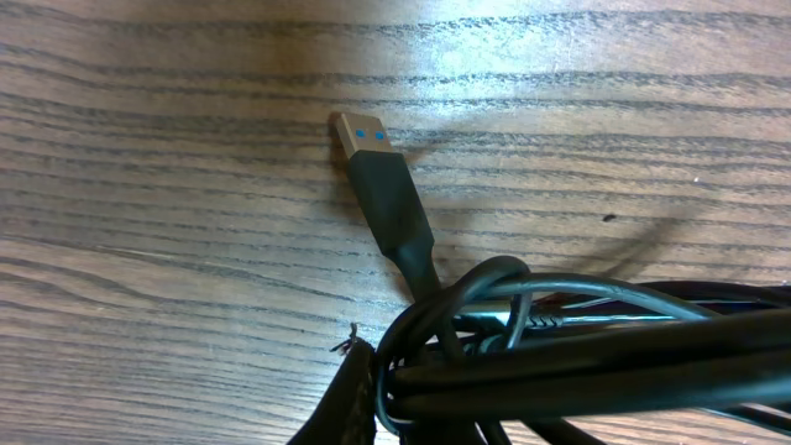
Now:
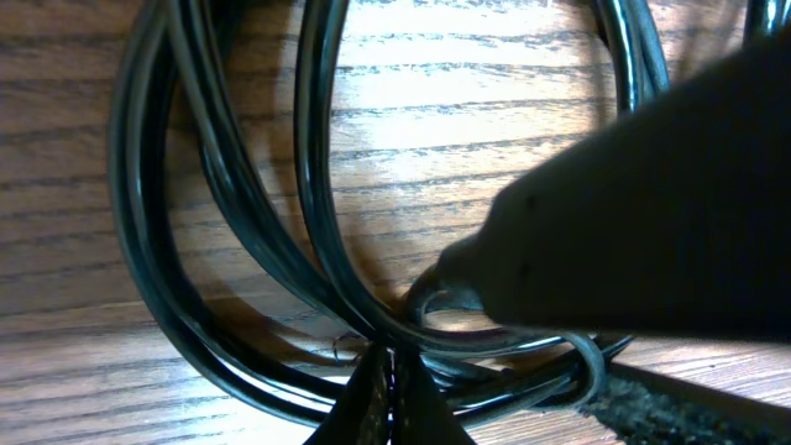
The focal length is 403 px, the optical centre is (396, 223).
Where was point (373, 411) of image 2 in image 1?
on the gripper
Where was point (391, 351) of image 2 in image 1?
on the gripper
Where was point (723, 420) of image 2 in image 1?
moved
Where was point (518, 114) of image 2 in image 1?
[718, 228]
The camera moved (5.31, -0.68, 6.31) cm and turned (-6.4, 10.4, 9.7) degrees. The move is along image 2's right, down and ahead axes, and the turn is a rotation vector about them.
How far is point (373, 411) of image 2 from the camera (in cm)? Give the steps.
Same point in image 1: it moves with the camera, so can't triangulate
Depth ≈ 6.4 cm
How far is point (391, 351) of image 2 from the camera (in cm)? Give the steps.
Same point in image 1: it moves with the camera, so can't triangulate
Depth ≈ 8.9 cm
